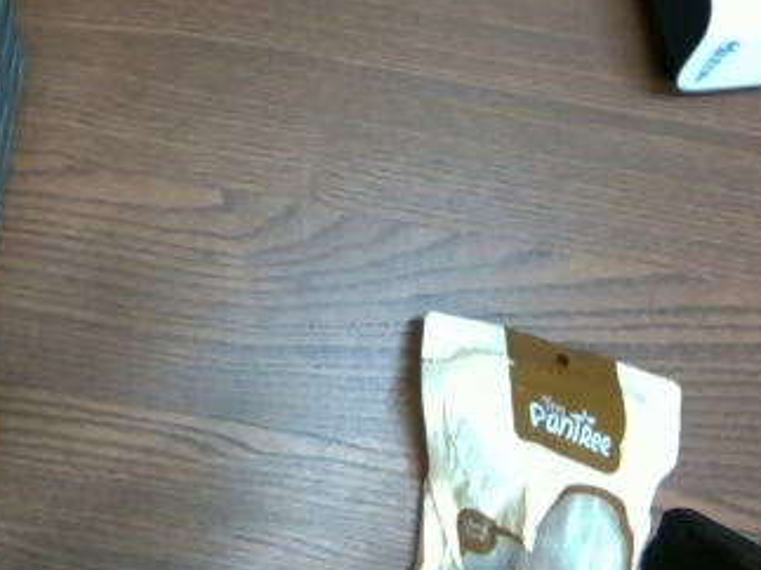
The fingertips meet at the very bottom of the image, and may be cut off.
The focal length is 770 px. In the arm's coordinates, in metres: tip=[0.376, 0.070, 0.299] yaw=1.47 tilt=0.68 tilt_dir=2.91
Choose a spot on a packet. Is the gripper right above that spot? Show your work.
Packet: pixel (554, 422)
Going straight down, the gripper lands at: (209, 466)
Gap right in the image ≈ 0.166 m
Gap up in the image ≈ 0.022 m
Image right, in the arm's axes = (cos(yaw), sin(yaw)) = (cos(1.47), sin(1.47)) = (0.101, 0.995)
Image up, in the arm's axes = (-sin(yaw), cos(yaw)) = (-0.995, 0.101)
Move = gap right × image right + gap up × image up = 0.166 × (0.101, 0.995) + 0.022 × (-0.995, 0.101) = (-0.005, 0.167) m
Target = tip + move = (0.376, 0.070) + (-0.005, 0.167) = (0.371, 0.237) m
Distance to move = √((-0.005)² + 0.167²) = 0.167 m
Lined up (within 0.02 m)? 0.167 ≥ 0.02, so no
